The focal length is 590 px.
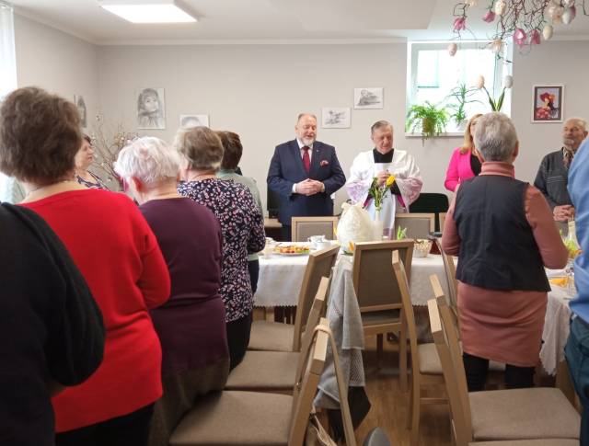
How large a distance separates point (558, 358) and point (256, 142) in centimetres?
527

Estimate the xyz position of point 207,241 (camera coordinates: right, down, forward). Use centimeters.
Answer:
(-28, 6, 193)

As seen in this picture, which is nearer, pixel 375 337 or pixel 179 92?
pixel 375 337

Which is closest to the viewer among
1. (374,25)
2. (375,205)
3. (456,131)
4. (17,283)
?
(17,283)

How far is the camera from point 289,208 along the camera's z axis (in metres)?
5.11

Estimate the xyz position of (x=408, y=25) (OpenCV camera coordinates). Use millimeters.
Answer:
(1153, -2006, 5980)

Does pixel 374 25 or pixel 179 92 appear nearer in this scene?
pixel 374 25

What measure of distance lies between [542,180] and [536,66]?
2479 mm

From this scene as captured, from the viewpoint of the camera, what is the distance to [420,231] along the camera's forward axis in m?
4.42

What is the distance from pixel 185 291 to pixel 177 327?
4.5 inches

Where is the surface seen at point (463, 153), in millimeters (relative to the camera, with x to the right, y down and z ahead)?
(1466, -607, 5121)

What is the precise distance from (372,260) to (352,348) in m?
0.68

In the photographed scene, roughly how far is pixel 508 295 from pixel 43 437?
185 cm

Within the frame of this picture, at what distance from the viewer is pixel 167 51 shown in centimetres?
724

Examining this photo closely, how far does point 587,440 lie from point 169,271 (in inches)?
49.4

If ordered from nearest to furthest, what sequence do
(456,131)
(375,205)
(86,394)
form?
(86,394) < (375,205) < (456,131)

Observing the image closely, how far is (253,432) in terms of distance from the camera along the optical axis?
72.6 inches

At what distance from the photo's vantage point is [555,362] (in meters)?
2.49

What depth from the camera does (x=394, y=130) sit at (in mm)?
7164

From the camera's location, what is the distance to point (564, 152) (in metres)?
4.91

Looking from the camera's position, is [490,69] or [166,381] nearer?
[166,381]

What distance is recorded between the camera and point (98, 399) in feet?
4.73

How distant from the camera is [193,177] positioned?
226 cm
